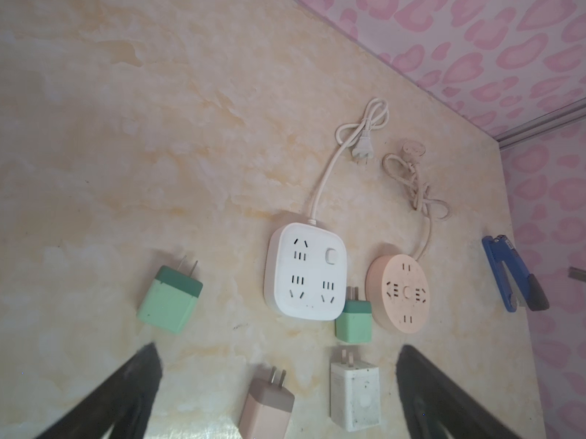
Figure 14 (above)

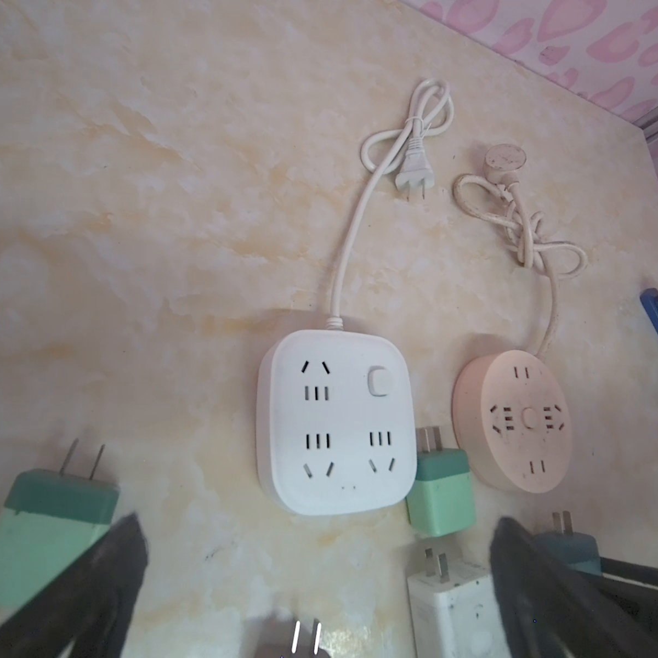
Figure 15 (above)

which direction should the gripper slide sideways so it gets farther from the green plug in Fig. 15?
Left.
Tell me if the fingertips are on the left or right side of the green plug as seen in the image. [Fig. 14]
Right.
